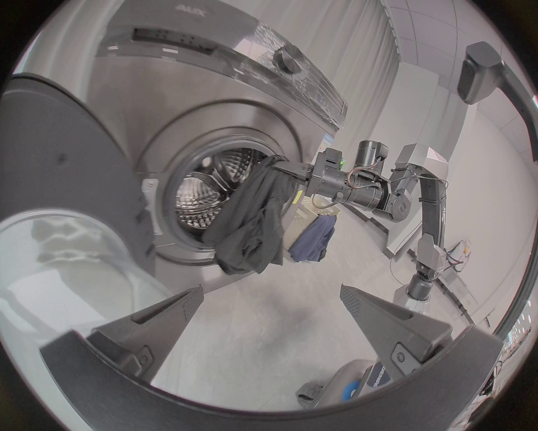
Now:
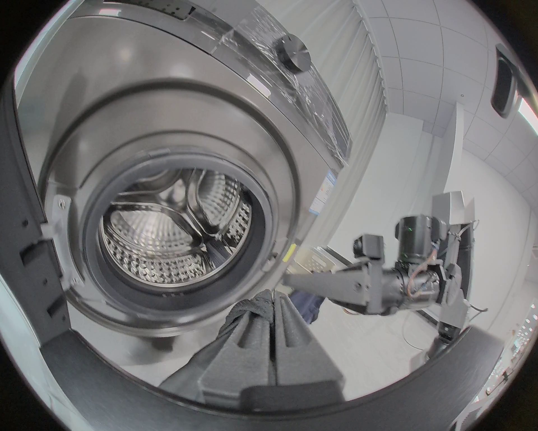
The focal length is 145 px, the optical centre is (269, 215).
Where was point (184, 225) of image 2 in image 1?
[213, 184]
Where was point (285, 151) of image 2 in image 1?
[289, 127]
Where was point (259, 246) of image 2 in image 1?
hidden
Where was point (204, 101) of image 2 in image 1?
[235, 108]
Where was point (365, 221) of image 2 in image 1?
hidden
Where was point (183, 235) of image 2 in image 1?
[212, 192]
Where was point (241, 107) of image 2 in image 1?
[257, 105]
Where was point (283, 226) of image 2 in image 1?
hidden
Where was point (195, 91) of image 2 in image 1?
[229, 102]
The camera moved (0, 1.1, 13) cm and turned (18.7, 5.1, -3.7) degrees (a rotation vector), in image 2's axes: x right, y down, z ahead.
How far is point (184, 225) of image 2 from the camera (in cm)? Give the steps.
In image 1: (213, 184)
Lens distortion: too large to triangulate
Estimated depth ≈ 46.5 cm
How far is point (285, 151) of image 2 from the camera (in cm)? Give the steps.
In image 1: (289, 127)
Lens distortion: too large to triangulate
Estimated depth ≈ 22.0 cm
